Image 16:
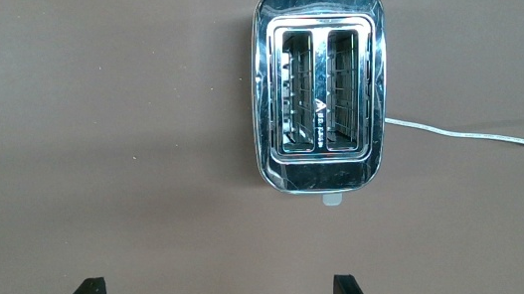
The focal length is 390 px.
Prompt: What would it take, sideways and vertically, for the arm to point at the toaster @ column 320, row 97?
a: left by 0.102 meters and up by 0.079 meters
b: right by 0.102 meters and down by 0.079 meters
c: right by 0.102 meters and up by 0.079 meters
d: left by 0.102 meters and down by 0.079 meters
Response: c

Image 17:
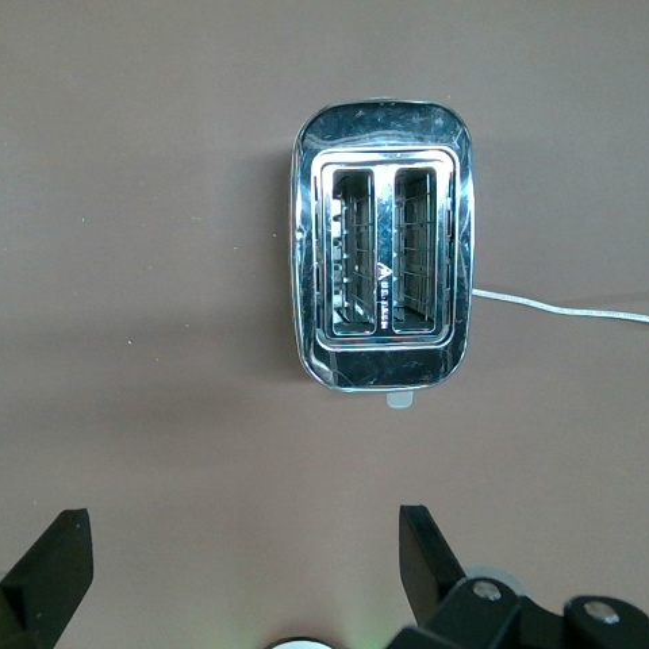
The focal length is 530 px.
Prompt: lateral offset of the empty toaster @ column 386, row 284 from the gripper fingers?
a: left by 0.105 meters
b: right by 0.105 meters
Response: b

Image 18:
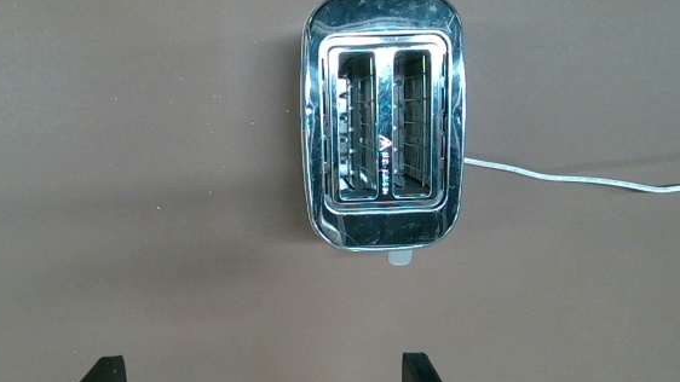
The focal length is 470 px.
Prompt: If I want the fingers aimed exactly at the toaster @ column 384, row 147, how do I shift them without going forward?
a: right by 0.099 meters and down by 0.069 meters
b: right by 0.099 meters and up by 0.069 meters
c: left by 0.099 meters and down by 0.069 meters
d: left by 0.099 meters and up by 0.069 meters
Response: b

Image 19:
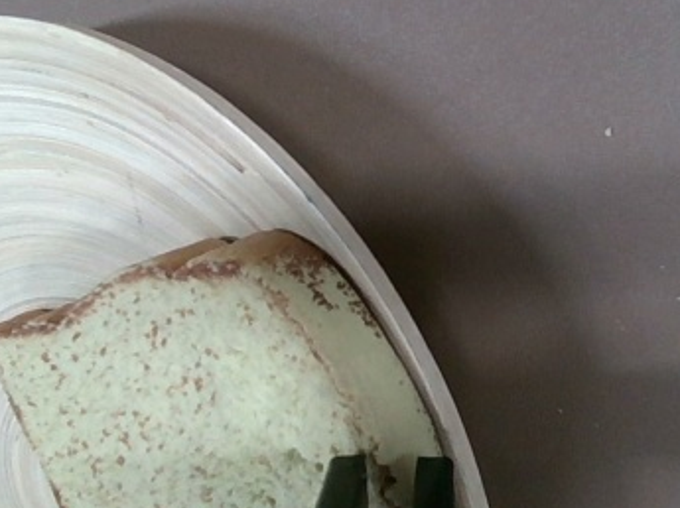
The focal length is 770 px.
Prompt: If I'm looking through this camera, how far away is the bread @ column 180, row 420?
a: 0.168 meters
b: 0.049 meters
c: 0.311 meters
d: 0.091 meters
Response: a

